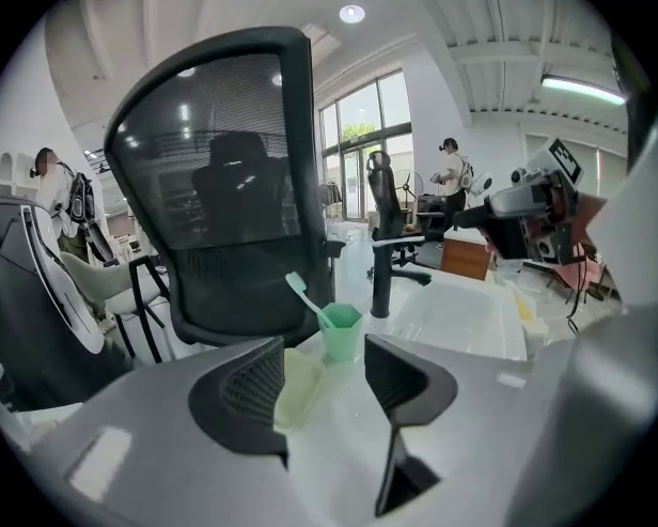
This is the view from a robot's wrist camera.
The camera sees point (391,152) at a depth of 3.72 metres.
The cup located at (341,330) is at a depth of 0.22 metres.
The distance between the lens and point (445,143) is 2.50 metres.
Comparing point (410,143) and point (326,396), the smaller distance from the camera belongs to point (326,396).
